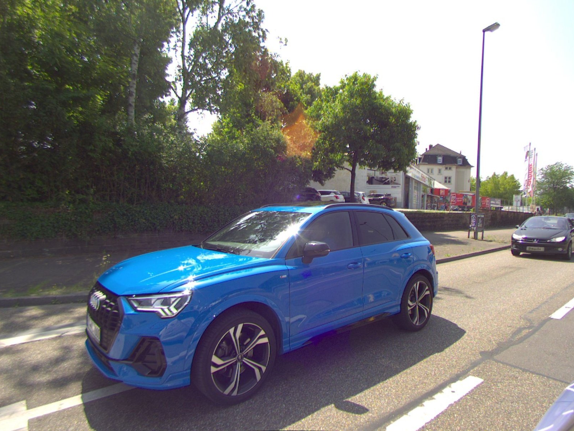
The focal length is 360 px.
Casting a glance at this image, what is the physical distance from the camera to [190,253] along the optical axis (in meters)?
3.46

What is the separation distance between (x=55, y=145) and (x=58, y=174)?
0.74m

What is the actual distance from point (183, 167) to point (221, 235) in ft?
25.4

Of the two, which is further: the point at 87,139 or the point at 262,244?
the point at 87,139

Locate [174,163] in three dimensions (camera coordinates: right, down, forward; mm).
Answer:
(-3583, -1596, 11349)

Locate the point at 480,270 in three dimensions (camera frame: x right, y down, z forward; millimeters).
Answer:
(4885, 1327, 8915)

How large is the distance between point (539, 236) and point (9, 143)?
15.5 m

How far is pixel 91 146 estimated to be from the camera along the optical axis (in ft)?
31.2

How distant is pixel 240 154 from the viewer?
1283cm

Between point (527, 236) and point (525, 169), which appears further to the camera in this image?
point (525, 169)

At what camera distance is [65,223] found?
9567 millimetres

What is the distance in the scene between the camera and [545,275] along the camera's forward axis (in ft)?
27.1

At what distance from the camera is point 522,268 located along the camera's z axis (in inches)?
363

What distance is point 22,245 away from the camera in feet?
29.8

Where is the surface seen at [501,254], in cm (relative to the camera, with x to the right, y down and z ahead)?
(734, 128, 1210)

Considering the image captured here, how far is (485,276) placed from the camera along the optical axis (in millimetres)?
8089

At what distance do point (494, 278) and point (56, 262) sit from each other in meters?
10.2

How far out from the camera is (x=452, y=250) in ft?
39.3

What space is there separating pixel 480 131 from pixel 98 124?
16.5 m

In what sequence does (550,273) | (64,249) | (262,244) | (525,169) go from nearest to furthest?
(262,244) → (550,273) → (64,249) → (525,169)

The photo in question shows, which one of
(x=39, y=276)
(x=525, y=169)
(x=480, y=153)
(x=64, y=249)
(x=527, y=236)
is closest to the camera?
(x=39, y=276)

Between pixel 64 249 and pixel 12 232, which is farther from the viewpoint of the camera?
pixel 64 249

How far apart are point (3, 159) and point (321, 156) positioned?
15.0m
